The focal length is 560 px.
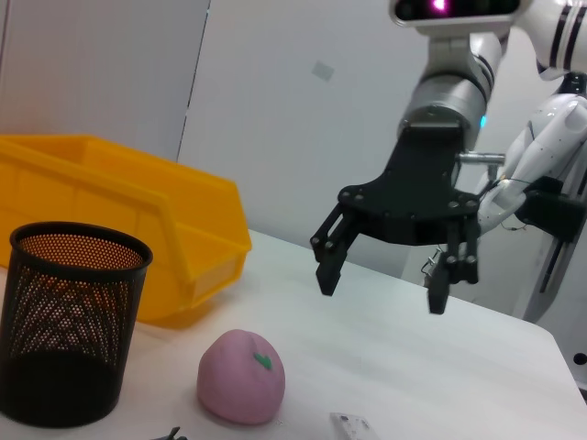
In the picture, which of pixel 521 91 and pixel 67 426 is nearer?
pixel 67 426

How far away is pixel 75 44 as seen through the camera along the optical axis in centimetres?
59.9

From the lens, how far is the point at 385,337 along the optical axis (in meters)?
0.60

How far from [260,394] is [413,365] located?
9.02 inches

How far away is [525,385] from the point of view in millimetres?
575

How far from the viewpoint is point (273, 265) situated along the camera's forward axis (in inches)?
29.20

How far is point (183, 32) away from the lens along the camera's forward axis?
81.6cm

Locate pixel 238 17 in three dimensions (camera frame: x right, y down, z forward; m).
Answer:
(-0.075, -0.313, 0.860)

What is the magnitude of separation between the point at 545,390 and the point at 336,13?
57.4 centimetres

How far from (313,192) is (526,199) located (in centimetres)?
129.0

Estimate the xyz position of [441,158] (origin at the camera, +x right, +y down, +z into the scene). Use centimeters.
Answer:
(11.4, -4.7, 41.3)

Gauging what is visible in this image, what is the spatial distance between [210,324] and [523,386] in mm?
323

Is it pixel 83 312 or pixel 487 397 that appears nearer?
pixel 83 312

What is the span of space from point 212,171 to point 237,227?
0.35m

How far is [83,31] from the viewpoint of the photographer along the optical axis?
0.60 metres

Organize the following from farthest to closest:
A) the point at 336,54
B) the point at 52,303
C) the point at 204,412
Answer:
the point at 336,54 → the point at 204,412 → the point at 52,303

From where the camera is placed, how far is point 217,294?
0.60 metres

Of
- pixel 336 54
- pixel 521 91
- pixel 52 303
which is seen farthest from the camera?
pixel 521 91

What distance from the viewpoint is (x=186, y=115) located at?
2.976 ft

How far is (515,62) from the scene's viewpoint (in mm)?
2329

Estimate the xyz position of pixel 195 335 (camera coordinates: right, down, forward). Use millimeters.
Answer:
(-81, 102, 499)

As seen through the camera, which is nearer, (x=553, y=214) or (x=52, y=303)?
(x=52, y=303)

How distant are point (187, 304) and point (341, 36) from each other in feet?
1.71
